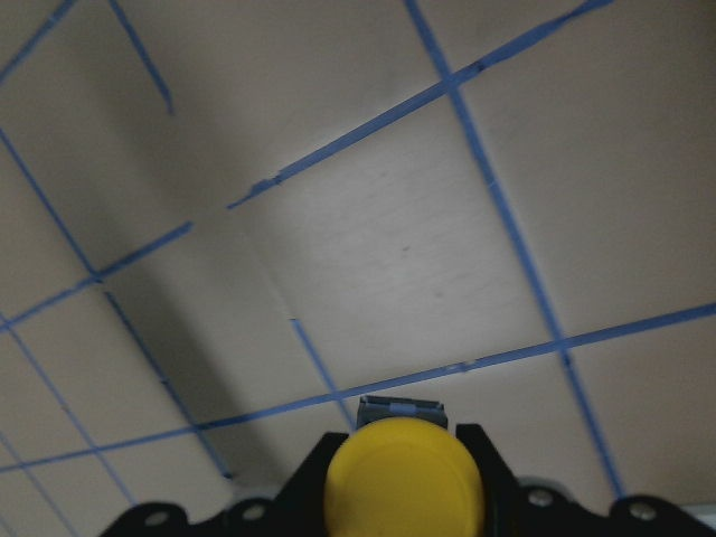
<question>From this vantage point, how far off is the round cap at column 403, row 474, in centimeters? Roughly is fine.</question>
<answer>13 cm</answer>
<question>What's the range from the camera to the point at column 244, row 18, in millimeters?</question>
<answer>436 mm</answer>
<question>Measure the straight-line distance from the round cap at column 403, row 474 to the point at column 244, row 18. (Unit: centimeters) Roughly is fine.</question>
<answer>42 cm</answer>
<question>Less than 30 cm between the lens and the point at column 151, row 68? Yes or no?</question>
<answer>No</answer>
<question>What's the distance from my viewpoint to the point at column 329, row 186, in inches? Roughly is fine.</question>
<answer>19 in</answer>
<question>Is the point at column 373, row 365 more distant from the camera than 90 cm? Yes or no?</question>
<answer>No</answer>
